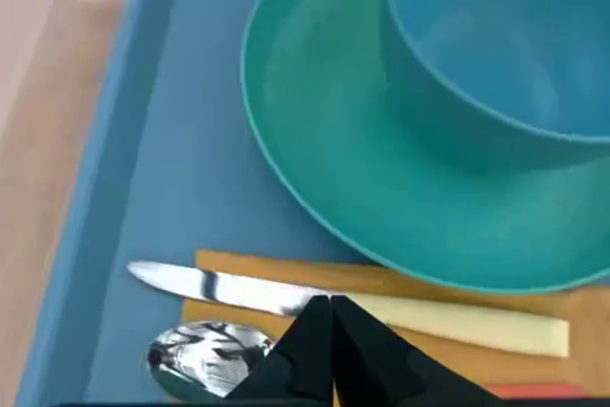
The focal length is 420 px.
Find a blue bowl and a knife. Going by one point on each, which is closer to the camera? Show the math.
Blue bowl: at (542, 83), depth ≈ 23.9 cm
Knife: at (510, 330), depth ≈ 19.4 cm
Compare the depths: 19.4 < 23.9
Answer: knife
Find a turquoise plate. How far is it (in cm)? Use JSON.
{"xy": [505, 232], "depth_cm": 22.4}
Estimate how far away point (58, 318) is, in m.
0.186
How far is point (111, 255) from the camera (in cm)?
21.5
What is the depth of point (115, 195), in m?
0.221
